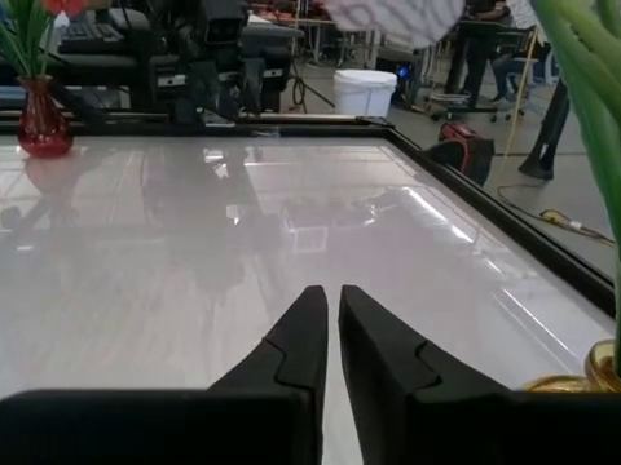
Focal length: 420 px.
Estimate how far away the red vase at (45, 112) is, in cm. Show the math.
Actual size ~ 10.7 cm
Edge pixels: (45, 76), (45, 156)
Size in pixels = 156 - 76 = 80 px
Distance = focal length * actual size / size in pixels = 420 * 10.7 / 80 = 56.2 cm
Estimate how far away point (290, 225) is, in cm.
45.5
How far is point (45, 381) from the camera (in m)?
0.250
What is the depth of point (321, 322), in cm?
8.3
